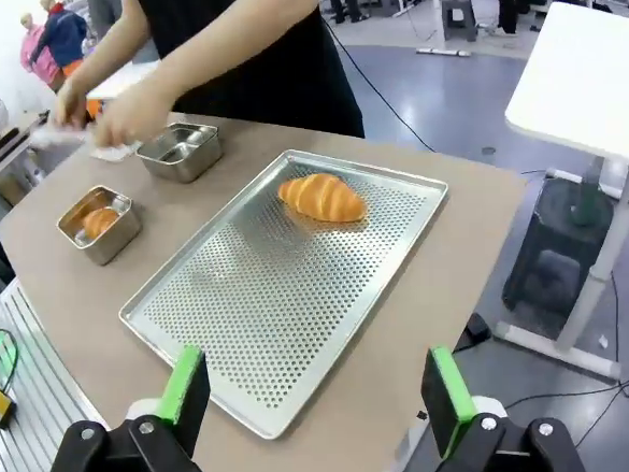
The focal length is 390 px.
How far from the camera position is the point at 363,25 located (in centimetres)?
418.8

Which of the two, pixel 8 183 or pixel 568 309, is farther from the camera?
pixel 8 183

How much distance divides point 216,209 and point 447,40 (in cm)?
357.7

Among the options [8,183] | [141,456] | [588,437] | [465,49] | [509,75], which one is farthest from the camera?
[465,49]

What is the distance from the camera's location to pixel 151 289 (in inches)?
20.98

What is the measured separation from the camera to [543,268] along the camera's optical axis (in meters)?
1.345

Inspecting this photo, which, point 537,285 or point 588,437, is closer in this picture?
point 588,437

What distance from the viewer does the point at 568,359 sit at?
1.040 meters

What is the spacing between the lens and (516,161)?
1882 mm

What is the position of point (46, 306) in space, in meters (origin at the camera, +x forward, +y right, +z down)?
(0.570, -0.479, 0.124)

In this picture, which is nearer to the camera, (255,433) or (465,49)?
(255,433)

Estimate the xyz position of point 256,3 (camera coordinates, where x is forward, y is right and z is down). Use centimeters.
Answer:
(51.1, -8.7, -35.2)

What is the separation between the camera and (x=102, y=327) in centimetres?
50.5

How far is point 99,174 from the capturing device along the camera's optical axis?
87.1 cm

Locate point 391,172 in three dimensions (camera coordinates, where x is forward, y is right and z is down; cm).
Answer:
(57.3, 11.7, -9.6)

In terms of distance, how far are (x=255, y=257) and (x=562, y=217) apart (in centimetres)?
96.3

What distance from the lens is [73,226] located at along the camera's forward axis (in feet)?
2.239

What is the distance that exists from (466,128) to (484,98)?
1.506ft

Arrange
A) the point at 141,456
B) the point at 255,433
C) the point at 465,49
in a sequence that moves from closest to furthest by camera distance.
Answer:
the point at 141,456 < the point at 255,433 < the point at 465,49

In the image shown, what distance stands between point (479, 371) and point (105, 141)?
122.2 cm

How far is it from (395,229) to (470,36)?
3656mm

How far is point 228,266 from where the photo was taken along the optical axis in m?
0.530

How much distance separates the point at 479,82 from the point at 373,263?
2.709 meters
